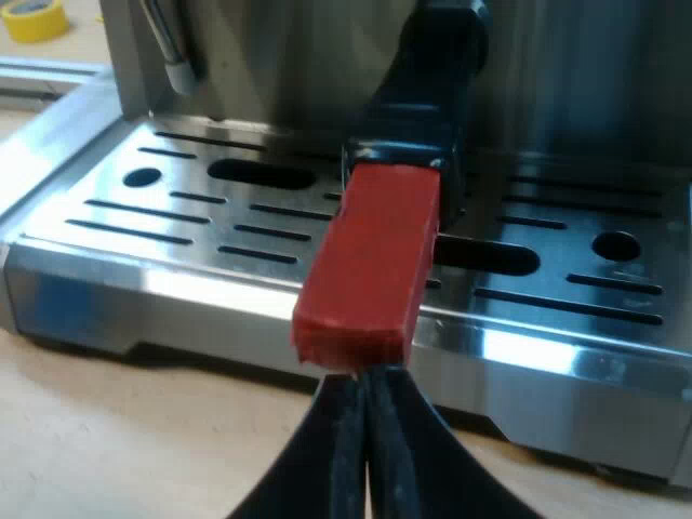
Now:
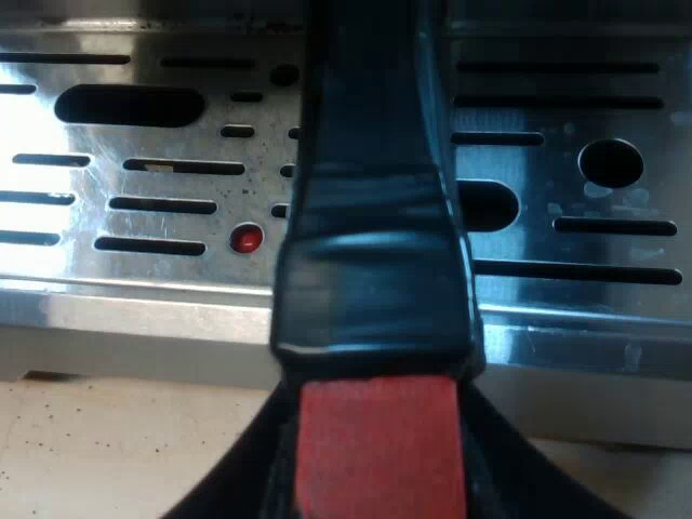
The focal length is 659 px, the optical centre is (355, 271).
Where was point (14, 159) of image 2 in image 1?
[171, 194]
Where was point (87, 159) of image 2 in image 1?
[223, 200]
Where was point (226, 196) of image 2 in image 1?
[319, 232]
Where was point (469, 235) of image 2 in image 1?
[500, 276]
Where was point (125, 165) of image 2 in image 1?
[250, 207]
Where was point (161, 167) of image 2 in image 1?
[275, 211]
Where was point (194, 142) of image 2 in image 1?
[302, 199]
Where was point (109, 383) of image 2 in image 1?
[190, 377]
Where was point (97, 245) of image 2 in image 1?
[219, 250]
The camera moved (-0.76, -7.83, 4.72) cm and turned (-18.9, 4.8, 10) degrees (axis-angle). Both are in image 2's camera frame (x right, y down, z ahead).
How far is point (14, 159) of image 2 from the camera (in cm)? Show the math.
Match in image 1: (171, 194)
Lens distortion: small
With the camera's turn undone = (171, 194) rotated by (18.9, -4.8, -10) degrees = (57, -5)
Disparity in y = -5 - 159 = -164 px
Pixels from centre = -5 - 271 = -276 px
Depth = (focal length · move down - pixels from centre · move ahead) / disparity = (659 · (-7.83) - (-276) · 4.72) / (-164) = (-5159.97 - (-1302.72)) / (-164) = -3857.25 / (-164) = 23.5 cm
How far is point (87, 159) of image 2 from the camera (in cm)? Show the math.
Match in image 1: (223, 200)
Lens distortion: small
With the camera's turn undone = (223, 200) rotated by (18.9, -4.8, -10) degrees = (117, -7)
Disparity in y = -7 - 159 = -166 px
Pixels from centre = -7 - 271 = -278 px
Depth = (focal length · move down - pixels from centre · move ahead) / disparity = (659 · (-7.83) - (-278) · 4.72) / (-166) = (-5159.97 - (-1312.16)) / (-166) = -3847.81 / (-166) = 23.2 cm
